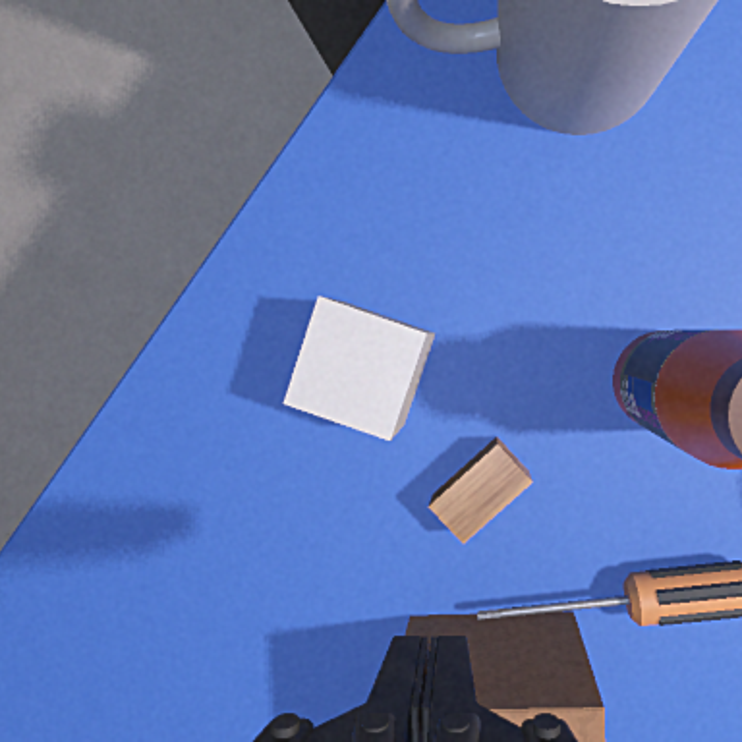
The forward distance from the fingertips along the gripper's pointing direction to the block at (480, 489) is 11 centimeters.
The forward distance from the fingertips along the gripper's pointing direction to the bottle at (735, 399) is 2 centimeters.
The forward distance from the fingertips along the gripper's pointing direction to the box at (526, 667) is 9 centimeters.
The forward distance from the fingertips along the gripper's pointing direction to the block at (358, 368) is 9 centimeters.
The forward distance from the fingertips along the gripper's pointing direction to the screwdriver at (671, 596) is 11 centimeters.
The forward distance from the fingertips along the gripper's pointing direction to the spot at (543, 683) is 7 centimeters.
